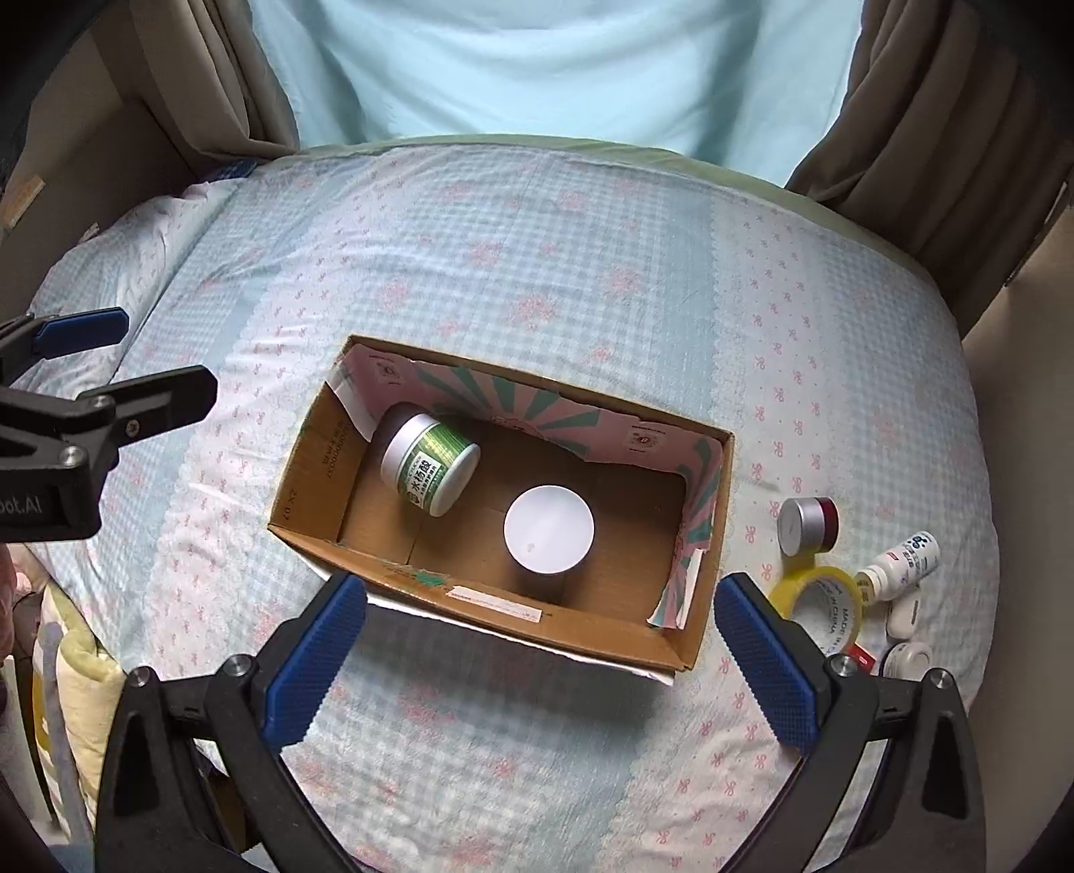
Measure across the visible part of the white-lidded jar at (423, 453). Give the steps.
Physical span: about 6.4 cm
Edge pixels: (398, 492), (442, 424)
Span in the image = sqrt((442 - 398)^2 + (492 - 424)^2) = 81 px
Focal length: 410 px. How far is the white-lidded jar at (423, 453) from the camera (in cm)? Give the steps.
Depth = focal length * physical span / span in the image = 410 * 6.4 / 81 = 32.4 cm
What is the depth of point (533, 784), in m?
0.27
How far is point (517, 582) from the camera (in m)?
0.33
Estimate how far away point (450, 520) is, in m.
0.35
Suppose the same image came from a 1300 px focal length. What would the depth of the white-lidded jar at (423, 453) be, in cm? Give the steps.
Depth = focal length * physical span / span in the image = 1300 * 6.4 / 81 = 102.7 cm
